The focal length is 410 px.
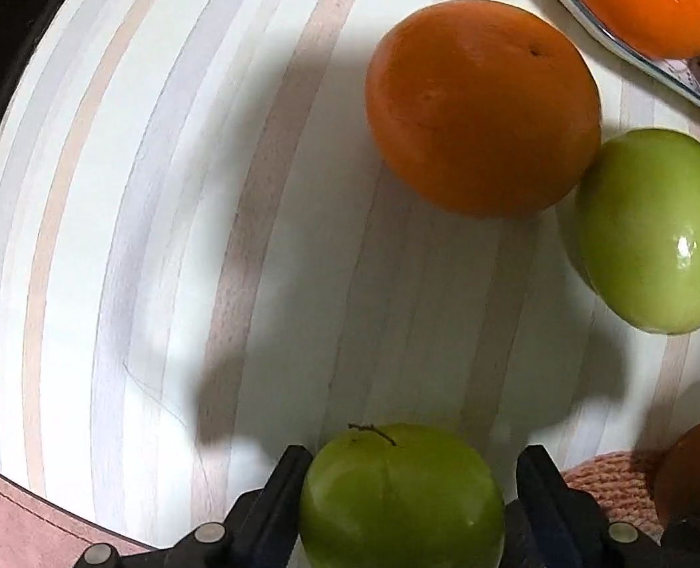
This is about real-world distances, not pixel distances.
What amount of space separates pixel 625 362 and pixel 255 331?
0.426ft

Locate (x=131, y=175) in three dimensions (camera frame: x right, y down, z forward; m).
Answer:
(-0.078, -0.040, 0.126)

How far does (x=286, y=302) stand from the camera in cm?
12.3

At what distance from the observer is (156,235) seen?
0.410ft

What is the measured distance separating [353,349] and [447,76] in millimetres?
81

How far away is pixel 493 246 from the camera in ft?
0.406

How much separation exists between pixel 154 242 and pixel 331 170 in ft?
0.205

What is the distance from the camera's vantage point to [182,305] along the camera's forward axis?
0.405 ft

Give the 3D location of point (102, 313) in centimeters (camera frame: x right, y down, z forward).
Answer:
(-8.7, 0.7, 12.4)

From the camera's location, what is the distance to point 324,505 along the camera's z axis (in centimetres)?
8.5

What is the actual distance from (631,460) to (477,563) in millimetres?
90

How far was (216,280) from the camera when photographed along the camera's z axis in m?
0.124

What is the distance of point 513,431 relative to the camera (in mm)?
121

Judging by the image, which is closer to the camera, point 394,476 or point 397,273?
point 394,476

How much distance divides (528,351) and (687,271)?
0.192 ft

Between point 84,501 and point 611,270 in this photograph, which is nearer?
point 611,270

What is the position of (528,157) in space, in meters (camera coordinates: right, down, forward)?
(0.040, -0.031, 0.085)

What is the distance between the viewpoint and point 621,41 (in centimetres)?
10.8

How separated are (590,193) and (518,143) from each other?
3.3 cm

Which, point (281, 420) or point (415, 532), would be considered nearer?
point (415, 532)

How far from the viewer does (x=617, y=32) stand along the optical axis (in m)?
0.106
